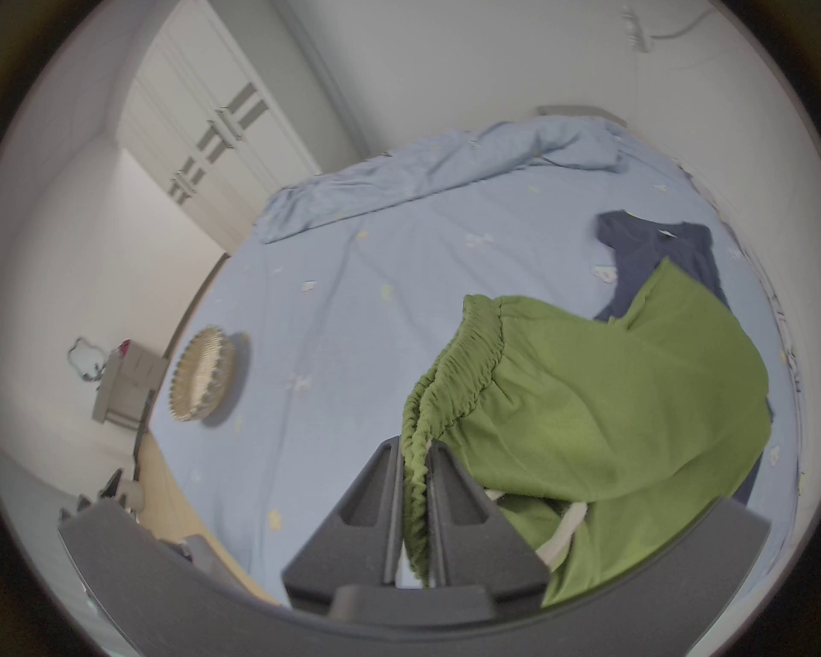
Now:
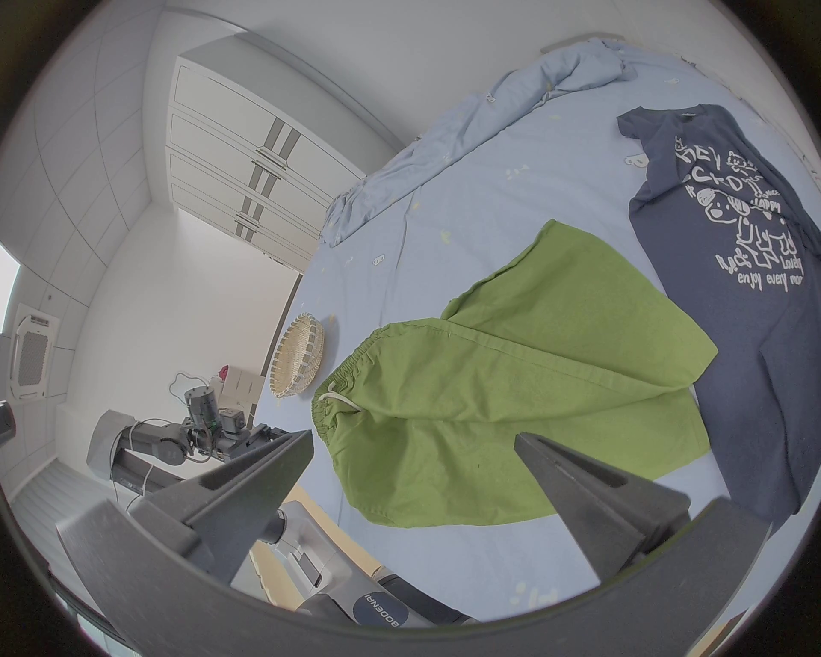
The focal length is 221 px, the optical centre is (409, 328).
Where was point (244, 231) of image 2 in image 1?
[178, 193]
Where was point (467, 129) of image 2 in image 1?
[440, 168]
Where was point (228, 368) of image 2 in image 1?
[130, 344]
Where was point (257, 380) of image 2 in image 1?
[158, 363]
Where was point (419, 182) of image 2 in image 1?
[373, 207]
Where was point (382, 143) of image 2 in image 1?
[348, 142]
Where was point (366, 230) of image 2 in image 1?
[303, 240]
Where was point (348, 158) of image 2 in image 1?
[308, 149]
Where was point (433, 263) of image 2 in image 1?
[367, 318]
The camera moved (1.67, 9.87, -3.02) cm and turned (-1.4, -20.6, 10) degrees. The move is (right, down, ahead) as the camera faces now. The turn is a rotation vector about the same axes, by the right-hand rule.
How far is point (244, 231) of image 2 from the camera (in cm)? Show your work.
Match in image 1: (178, 193)
Lens distortion: too large to triangulate
Estimated depth ≈ 175.9 cm
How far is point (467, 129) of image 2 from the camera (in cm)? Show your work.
Match in image 1: (440, 168)
Lens distortion: too large to triangulate
Estimated depth ≈ 48.6 cm
